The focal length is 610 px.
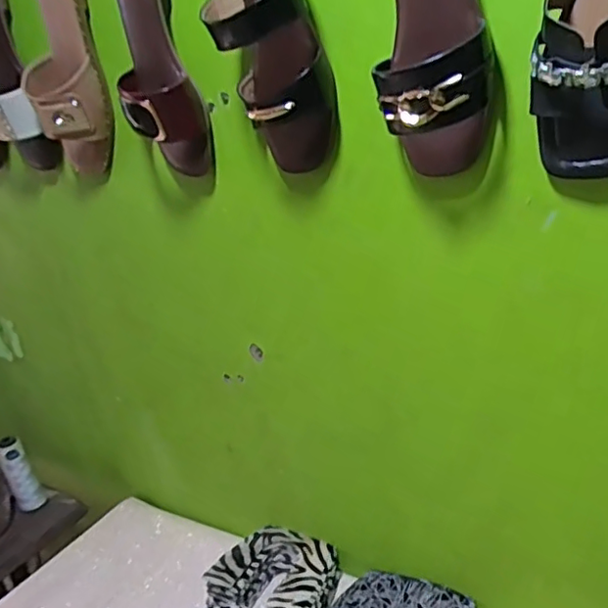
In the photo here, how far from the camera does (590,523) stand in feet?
1.993

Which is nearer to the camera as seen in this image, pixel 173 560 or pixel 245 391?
pixel 245 391

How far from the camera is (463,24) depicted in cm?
46.4

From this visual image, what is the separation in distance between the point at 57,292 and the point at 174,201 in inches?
12.71

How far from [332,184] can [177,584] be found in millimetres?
628

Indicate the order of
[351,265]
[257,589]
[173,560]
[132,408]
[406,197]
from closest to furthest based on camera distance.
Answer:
[406,197] → [351,265] → [257,589] → [173,560] → [132,408]

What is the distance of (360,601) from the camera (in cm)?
76.0

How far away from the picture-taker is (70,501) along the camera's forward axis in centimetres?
113.7

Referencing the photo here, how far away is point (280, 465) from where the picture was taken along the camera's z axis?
2.879ft

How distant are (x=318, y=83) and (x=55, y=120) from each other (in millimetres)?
352

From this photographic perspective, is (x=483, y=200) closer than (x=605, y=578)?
Yes

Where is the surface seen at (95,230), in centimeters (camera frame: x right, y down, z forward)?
(-29.3, -10.2, 91.1)

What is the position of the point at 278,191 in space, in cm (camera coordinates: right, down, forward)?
(-2.5, -11.6, 65.2)

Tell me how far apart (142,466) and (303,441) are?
481mm

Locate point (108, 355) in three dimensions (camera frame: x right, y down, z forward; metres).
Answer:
(-0.319, 0.087, 1.040)

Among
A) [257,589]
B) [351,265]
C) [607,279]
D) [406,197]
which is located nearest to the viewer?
[607,279]

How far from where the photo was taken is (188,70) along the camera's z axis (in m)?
0.655

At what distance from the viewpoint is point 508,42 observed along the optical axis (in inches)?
18.77

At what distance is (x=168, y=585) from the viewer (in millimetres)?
905

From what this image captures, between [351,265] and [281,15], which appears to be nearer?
[281,15]

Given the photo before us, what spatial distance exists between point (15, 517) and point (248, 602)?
529mm

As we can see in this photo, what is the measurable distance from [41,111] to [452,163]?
48.5 centimetres

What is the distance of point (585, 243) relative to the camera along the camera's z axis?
499 millimetres
